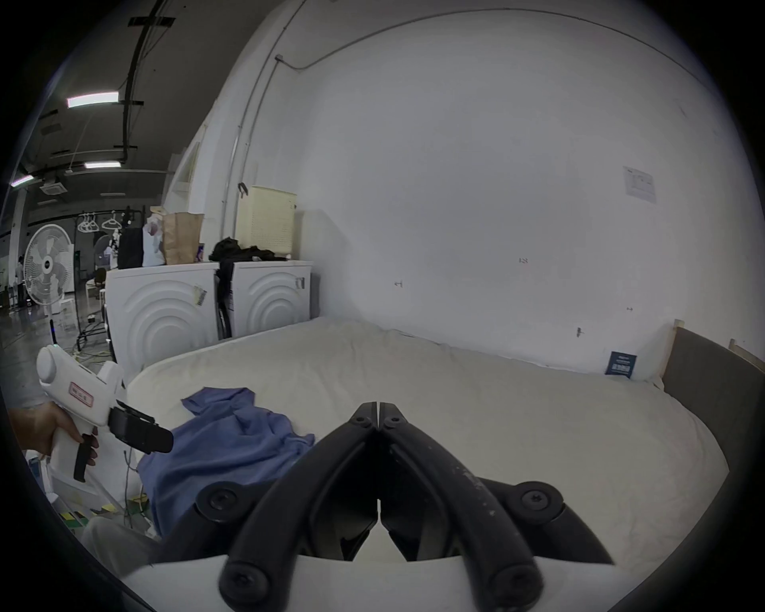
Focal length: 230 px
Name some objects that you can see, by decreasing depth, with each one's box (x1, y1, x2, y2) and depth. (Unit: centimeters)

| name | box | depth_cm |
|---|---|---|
| white washing machine | [227, 260, 312, 337] | 114.9 |
| black cloth | [209, 237, 286, 337] | 112.1 |

